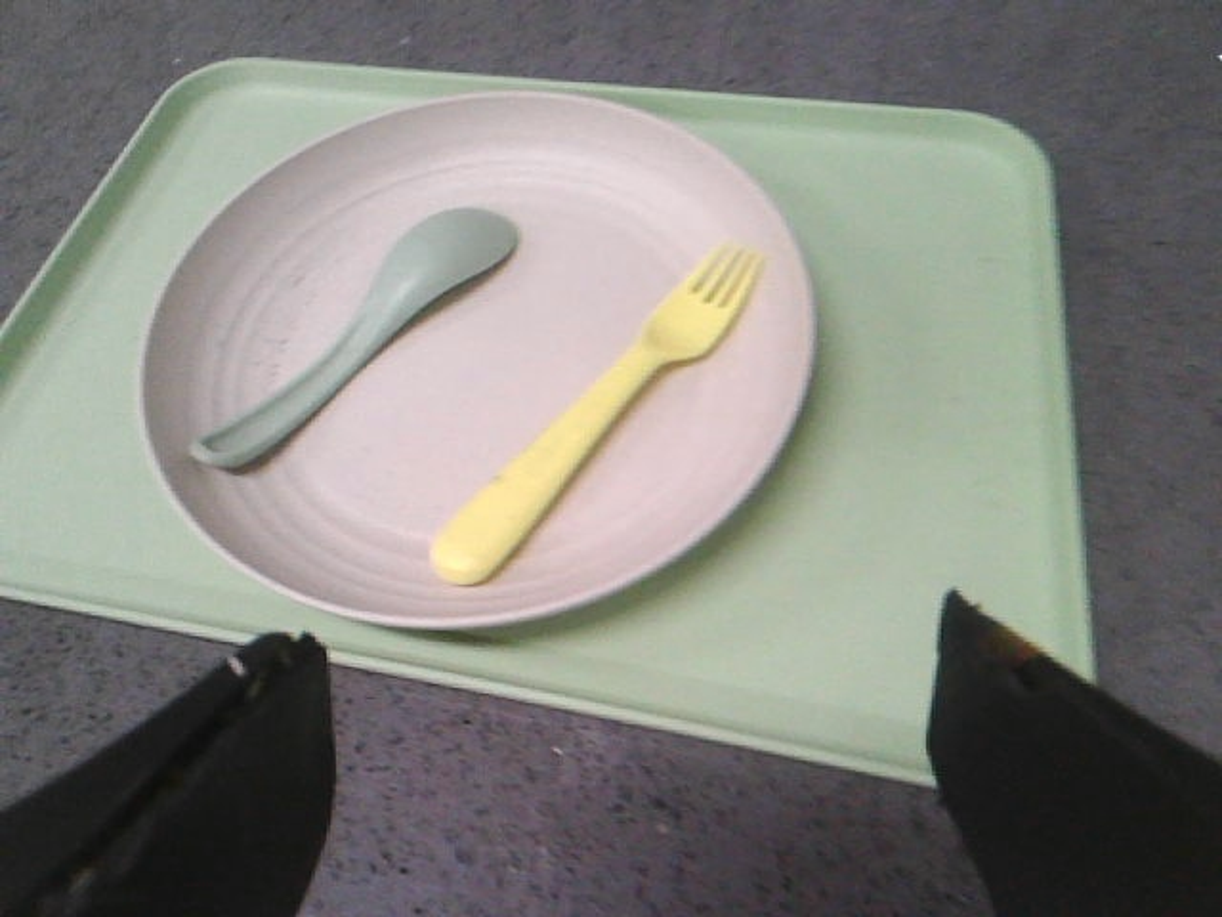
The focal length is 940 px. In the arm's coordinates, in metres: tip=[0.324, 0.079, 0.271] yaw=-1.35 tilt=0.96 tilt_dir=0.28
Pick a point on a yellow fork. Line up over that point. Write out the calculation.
Yellow fork: pixel (590, 409)
Spot straight below the gripper: (686, 898)
Offset right in the picture ≈ -0.022 m
Offset up in the picture ≈ 0.145 m
Picture right, in the arm's axes = (cos(yaw), sin(yaw)) = (cos(-1.35), sin(-1.35)) = (0.219, -0.976)
Picture up, in the arm's axes = (-sin(yaw), cos(yaw)) = (0.976, 0.219)
Move = offset right * picture right + offset up * picture up = -0.022 * (0.219, -0.976) + 0.145 * (0.976, 0.219) = (0.137, 0.053) m
Target = tip + move = (0.324, 0.079) + (0.137, 0.053) = (0.461, 0.132) m
Distance to move = sqrt(0.137^2 + 0.053^2) = 0.147 m
Lined up to begin with (within 0.02 m)? 0.147 >= 0.02, so no
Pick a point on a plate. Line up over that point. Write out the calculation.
Plate: pixel (287, 287)
Spot straight below the gripper: (686, 898)
Offset right in the picture ≈ -0.138 m
Offset up in the picture ≈ 0.212 m
Picture right, in the arm's axes = (cos(yaw), sin(yaw)) = (cos(-1.35), sin(-1.35)) = (0.219, -0.976)
Picture up, in the arm's axes = (-sin(yaw), cos(yaw)) = (0.976, 0.219)
Move = offset right * picture right + offset up * picture up = -0.138 * (0.219, -0.976) + 0.212 * (0.976, 0.219) = (0.177, 0.181) m
Target = tip + move = (0.324, 0.079) + (0.177, 0.181) = (0.501, 0.260) m
Distance to move = sqrt(0.177^2 + 0.181^2) = 0.253 m
Lined up to begin with (within 0.02 m)? 0.253 >= 0.02, so no
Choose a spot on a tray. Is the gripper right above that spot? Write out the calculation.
Tray: pixel (915, 383)
Spot straight below the gripper: (686, 898)
Offset right in the picture ≈ 0.089 m
Offset up in the picture ≈ 0.158 m
Picture right, in the arm's axes = (cos(yaw), sin(yaw)) = (cos(-1.35), sin(-1.35)) = (0.219, -0.976)
Picture up, in the arm's axes = (-sin(yaw), cos(yaw)) = (0.976, 0.219)
Move = offset right * picture right + offset up * picture up = 0.089 * (0.219, -0.976) + 0.158 * (0.976, 0.219) = (0.174, -0.052) m
Target = tip + move = (0.324, 0.079) + (0.174, -0.052) = (0.498, 0.027) m
Distance to move = sqrt(0.174^2 + (-0.052)^2) = 0.182 m
Lined up (within 0.02 m)? 0.182 >= 0.02, so no
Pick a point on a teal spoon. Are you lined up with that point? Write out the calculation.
Teal spoon: pixel (363, 325)
Spot straight below the gripper: (686, 898)
Offset right in the picture ≈ -0.105 m
Offset up in the picture ≈ 0.189 m
Picture right, in the arm's axes = (cos(yaw), sin(yaw)) = (cos(-1.35), sin(-1.35)) = (0.219, -0.976)
Picture up, in the arm's axes = (-sin(yaw), cos(yaw)) = (0.976, 0.219)
Move = offset right * picture right + offset up * picture up = -0.105 * (0.219, -0.976) + 0.189 * (0.976, 0.219) = (0.161, 0.144) m
Target = tip + move = (0.324, 0.079) + (0.161, 0.144) = (0.485, 0.223) m
Distance to move = sqrt(0.161^2 + 0.144^2) = 0.216 m
Lined up (within 0.02 m)? 0.216 >= 0.02, so no
